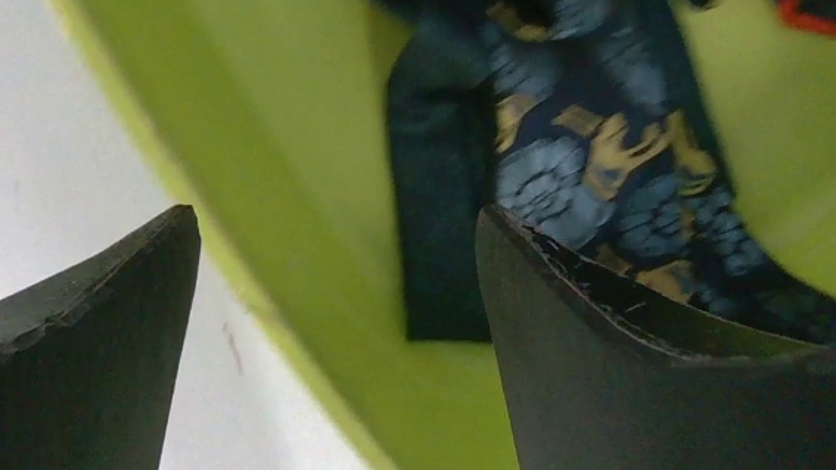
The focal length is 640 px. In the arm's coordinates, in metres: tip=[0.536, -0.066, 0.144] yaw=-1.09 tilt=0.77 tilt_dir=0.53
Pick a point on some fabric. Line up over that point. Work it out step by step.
Fabric: pixel (550, 124)
Spot straight below the gripper: (353, 146)
Offset right in the image ≈ 0.076 m
Offset up in the image ≈ 0.012 m
Image right, in the arm's axes = (cos(yaw), sin(yaw)) = (cos(-1.09), sin(-1.09)) = (0.462, -0.887)
Image up, in the arm's axes = (-sin(yaw), cos(yaw)) = (0.887, 0.462)
Move = offset right * image right + offset up * image up = 0.076 * (0.462, -0.887) + 0.012 * (0.887, 0.462) = (0.046, -0.062) m
New position = tip + move = (0.536, -0.066) + (0.046, -0.062) = (0.582, -0.128) m
Distance to move = sqrt(0.046^2 + (-0.062)^2) = 0.077 m
Lined up before moving (within 0.02 m)? 0.077 >= 0.02, so no
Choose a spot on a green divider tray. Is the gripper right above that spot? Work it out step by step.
Green divider tray: pixel (242, 50)
Spot straight below the gripper: (353, 146)
Offset right in the image ≈ -0.048 m
Offset up in the image ≈ 0.043 m
Image right, in the arm's axes = (cos(yaw), sin(yaw)) = (cos(-1.09), sin(-1.09)) = (0.462, -0.887)
Image up, in the arm's axes = (-sin(yaw), cos(yaw)) = (0.887, 0.462)
Move = offset right * image right + offset up * image up = -0.048 * (0.462, -0.887) + 0.043 * (0.887, 0.462) = (0.016, 0.062) m
New position = tip + move = (0.536, -0.066) + (0.016, 0.062) = (0.552, -0.004) m
Distance to move = sqrt(0.016^2 + 0.062^2) = 0.064 m
Lined up (within 0.02 m)? 0.064 >= 0.02, so no
